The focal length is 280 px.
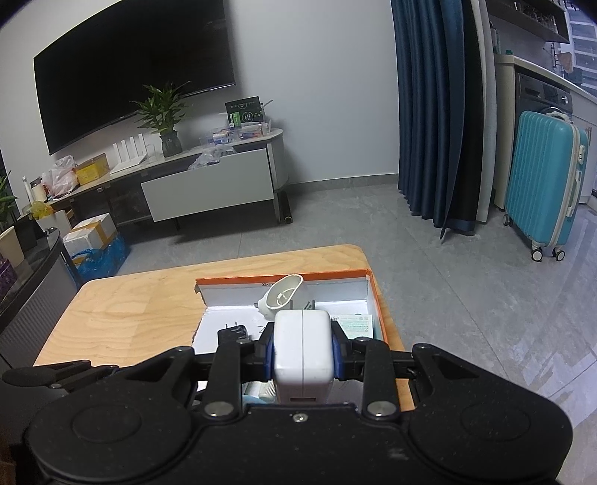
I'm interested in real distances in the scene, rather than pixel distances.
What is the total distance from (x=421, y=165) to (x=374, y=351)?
133.4 centimetres

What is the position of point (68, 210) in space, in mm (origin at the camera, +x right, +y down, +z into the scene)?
(-1353, -304, 1178)

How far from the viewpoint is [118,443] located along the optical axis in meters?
0.04

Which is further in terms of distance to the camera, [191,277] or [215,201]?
[215,201]

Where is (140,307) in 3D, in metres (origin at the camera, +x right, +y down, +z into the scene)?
(-0.263, 0.073, 0.401)

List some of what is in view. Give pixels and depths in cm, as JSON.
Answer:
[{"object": "white power adapter", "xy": [303, 354], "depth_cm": 10.5}, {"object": "box", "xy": [374, 300], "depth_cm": 30.4}, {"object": "TV cabinet", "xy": [209, 183], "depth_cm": 113.5}]

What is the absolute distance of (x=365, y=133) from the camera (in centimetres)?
149.1

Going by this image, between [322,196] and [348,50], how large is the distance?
2.922 feet

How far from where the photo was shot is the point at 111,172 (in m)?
1.29

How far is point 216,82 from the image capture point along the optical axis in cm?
120.1

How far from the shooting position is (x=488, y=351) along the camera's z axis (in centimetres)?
65.8

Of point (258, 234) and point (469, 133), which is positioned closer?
point (469, 133)

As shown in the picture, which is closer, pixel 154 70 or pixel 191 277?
pixel 191 277

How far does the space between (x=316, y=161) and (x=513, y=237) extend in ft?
3.89

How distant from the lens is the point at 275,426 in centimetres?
5.2

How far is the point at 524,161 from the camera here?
0.90 m

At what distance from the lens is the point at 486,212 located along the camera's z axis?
3.770 ft

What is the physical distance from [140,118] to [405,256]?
1.59 meters
